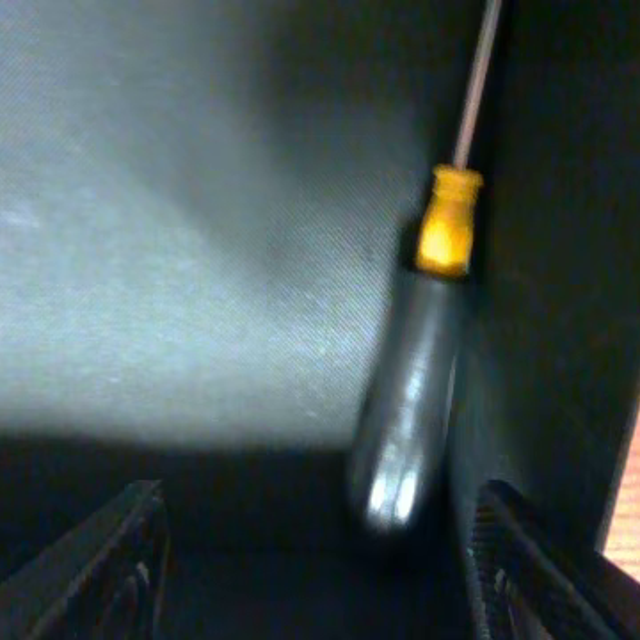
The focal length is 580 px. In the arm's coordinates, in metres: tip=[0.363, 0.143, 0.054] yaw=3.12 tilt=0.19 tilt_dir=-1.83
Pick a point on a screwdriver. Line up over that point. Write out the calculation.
Screwdriver: at (397, 454)
Spot straight below the gripper: (308, 391)
Offset right in the picture ≈ 0.022 m
Offset up in the picture ≈ -0.012 m
Picture right, in the arm's axes = (cos(yaw), sin(yaw)) = (cos(3.12), sin(3.12)) = (-1.000, 0.022)
Picture up, in the arm's axes = (-sin(yaw), cos(yaw)) = (-0.022, -1.000)
Move = offset right × picture right + offset up × picture up = 0.022 × (-1.000, 0.022) + (-0.012) × (-0.022, -1.000) = (-0.022, 0.012) m
Target = tip + move = (0.363, 0.143) + (-0.022, 0.012) = (0.341, 0.155) m
Distance to move = √((-0.022)² + 0.012²) = 0.025 m
Lined up before moving (within 0.02 m)? 0.025 ≥ 0.02, so no
